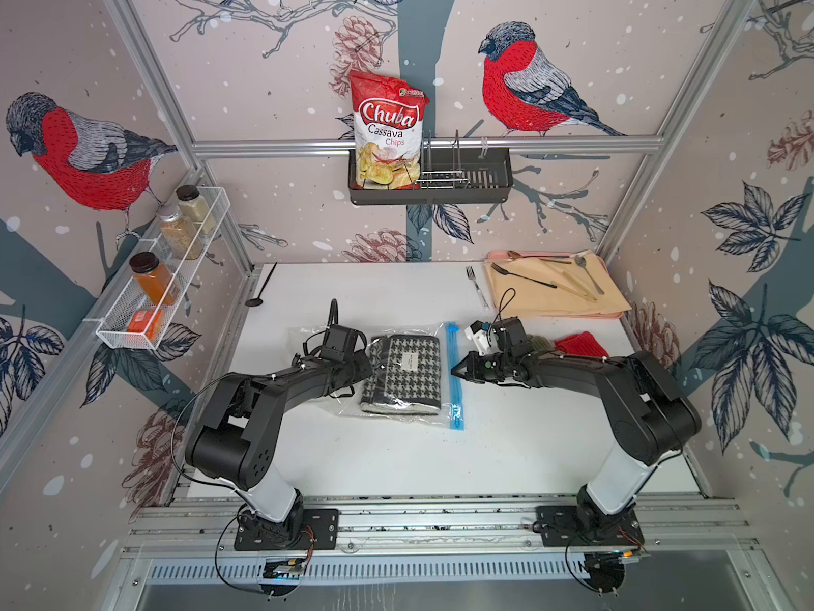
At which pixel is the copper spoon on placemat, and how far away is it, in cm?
(513, 255), 124.1 cm
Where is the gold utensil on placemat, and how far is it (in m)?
(583, 292), 1.152 m
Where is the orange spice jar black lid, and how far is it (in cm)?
(155, 282), 68.0 cm
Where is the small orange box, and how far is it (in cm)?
(144, 321), 68.4 cm
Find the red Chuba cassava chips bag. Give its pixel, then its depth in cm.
(387, 112), 79.7 cm
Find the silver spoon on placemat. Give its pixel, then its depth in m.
(580, 260), 1.229 m
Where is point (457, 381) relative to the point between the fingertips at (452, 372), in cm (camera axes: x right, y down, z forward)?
1.1, 1.9, -1.3
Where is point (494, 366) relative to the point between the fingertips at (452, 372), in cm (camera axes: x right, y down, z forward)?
8.0, -3.7, -11.2
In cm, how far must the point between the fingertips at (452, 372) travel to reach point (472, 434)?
15.2
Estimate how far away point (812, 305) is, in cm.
63.0
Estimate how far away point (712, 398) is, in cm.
83.4
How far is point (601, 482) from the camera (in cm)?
62.2
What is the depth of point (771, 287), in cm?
69.8
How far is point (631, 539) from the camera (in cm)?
72.7
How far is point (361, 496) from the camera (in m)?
0.81
